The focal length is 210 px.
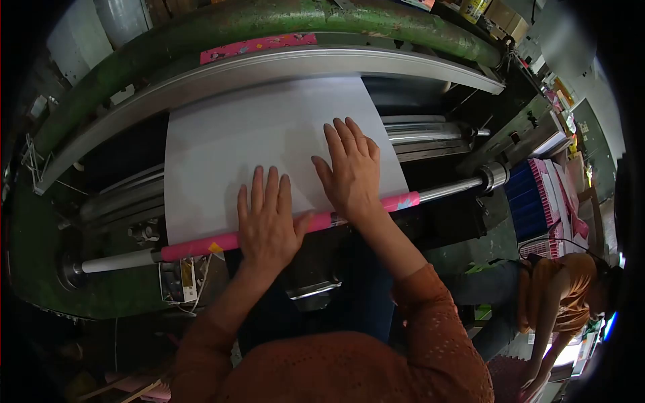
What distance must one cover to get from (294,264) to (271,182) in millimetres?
663

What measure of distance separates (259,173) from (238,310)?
216 mm

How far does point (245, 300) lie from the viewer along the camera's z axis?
11.03 inches

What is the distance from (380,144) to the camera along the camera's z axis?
1.291 ft

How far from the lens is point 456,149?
0.43 meters

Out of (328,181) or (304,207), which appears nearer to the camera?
(328,181)

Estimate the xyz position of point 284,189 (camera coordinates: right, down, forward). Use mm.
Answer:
(-46, -22, 297)

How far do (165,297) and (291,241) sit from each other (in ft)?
2.77

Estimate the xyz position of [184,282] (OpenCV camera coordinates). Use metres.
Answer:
(-0.587, 0.343, 0.730)

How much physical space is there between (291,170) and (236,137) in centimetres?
12.4

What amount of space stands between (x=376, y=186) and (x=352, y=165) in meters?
0.05

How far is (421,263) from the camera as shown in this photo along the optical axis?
0.29m

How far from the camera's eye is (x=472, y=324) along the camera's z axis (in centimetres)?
75.3

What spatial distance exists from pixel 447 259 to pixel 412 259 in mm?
1207

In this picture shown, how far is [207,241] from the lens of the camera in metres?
0.30

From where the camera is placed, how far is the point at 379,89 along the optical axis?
0.50 m

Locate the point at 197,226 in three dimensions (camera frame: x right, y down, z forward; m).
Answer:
(-0.201, 0.036, 0.308)

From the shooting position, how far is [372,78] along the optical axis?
19.54 inches

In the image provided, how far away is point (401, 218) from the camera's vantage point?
2.820ft

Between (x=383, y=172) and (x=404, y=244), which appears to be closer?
(x=404, y=244)
